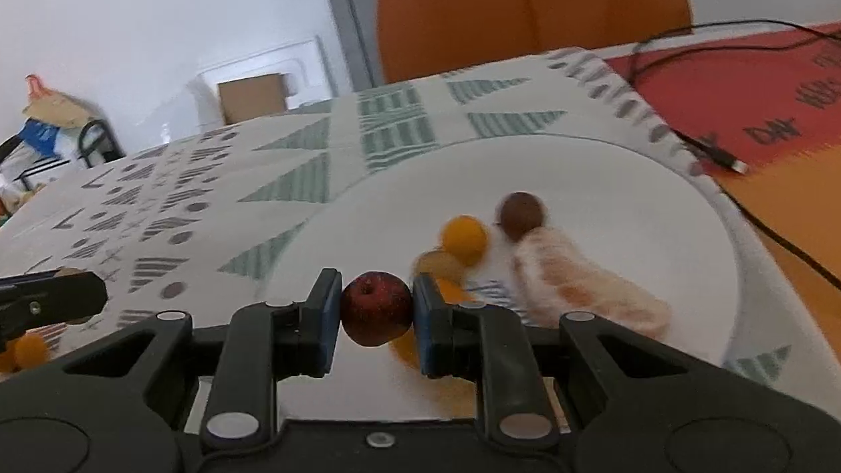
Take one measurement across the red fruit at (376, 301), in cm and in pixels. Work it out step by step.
True size ≈ 1.9 cm
Opposite edges: (376, 271), (376, 346)
Size in pixels = 346 − 271 = 75 px
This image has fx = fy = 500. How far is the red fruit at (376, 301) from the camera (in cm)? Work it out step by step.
Depth = focal length × true size / size in pixels = 500 × 1.9 / 75 = 12.7 cm
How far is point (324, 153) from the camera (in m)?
0.405
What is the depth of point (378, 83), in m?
1.753
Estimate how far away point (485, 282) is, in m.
0.236
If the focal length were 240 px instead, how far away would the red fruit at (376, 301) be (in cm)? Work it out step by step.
Depth = focal length × true size / size in pixels = 240 × 1.9 / 75 = 6.1 cm
